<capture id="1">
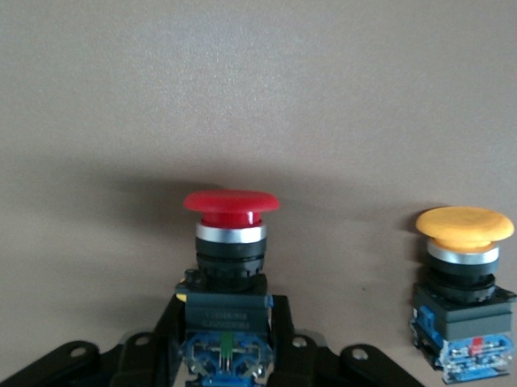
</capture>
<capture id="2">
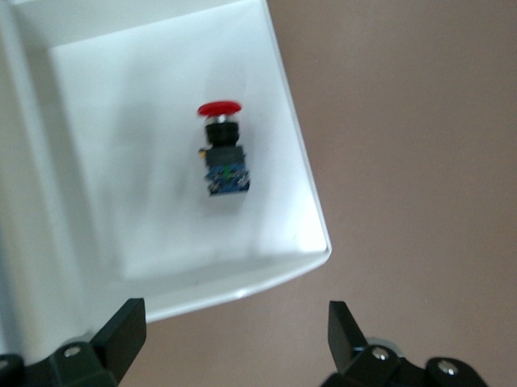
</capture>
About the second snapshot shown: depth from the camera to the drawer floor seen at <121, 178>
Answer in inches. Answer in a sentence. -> Relative to the camera, the drawer floor seen at <121, 178> sits at a depth of 11.9 inches.
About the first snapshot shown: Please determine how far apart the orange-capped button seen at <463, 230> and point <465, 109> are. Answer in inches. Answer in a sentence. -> The distance separating the orange-capped button seen at <463, 230> and point <465, 109> is roughly 2.4 inches.
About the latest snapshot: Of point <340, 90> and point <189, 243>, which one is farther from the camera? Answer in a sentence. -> Between point <189, 243> and point <340, 90>, the one lying at greater depth is point <340, 90>.
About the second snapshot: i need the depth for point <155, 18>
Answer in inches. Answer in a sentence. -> Point <155, 18> is at a depth of 12.1 inches.
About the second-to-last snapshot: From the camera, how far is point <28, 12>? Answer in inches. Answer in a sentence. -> Relative to the camera, point <28, 12> sits at a depth of 5.7 inches.
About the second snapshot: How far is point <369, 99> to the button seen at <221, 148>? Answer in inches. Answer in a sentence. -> In the real scene, point <369, 99> and the button seen at <221, 148> are separated by 10.0 inches, point to point.
